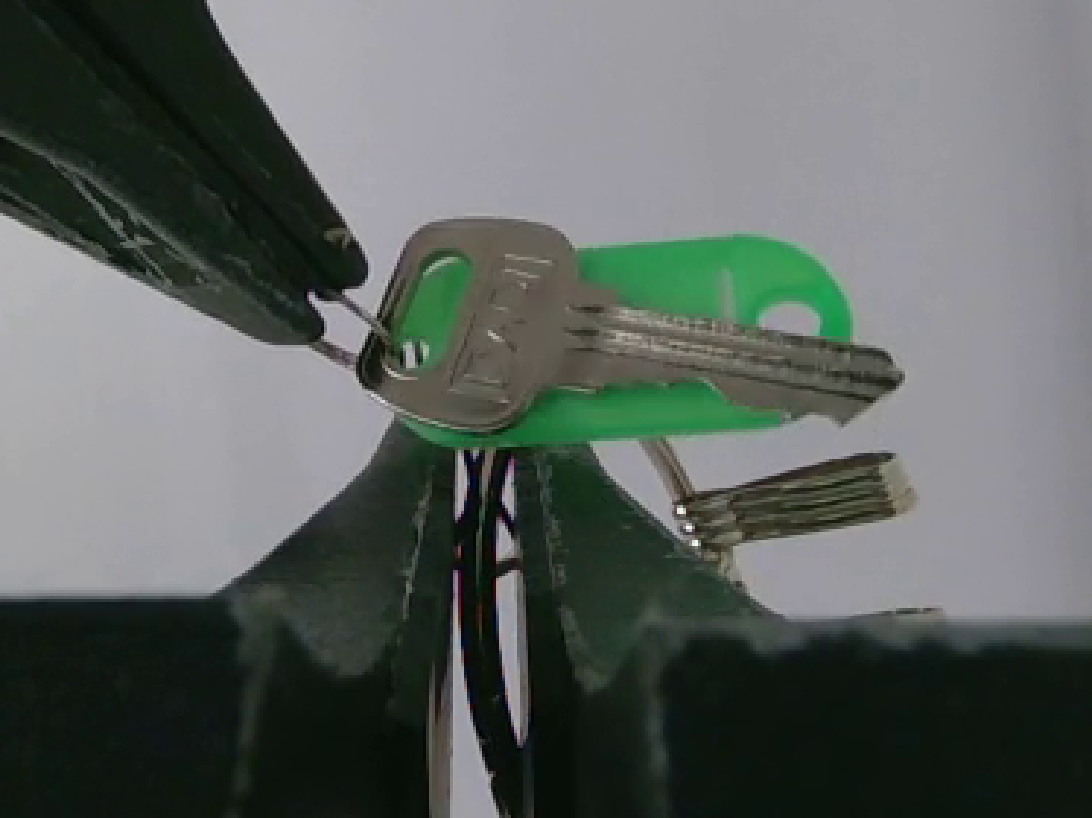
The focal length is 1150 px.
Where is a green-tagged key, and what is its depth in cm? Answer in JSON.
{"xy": [515, 337], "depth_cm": 11.5}
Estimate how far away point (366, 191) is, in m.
0.730
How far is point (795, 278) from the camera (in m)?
0.112
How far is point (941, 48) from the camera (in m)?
0.674
